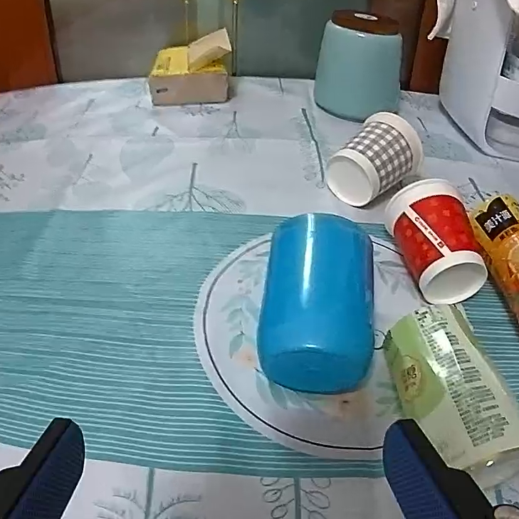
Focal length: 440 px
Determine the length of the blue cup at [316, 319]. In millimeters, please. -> 112
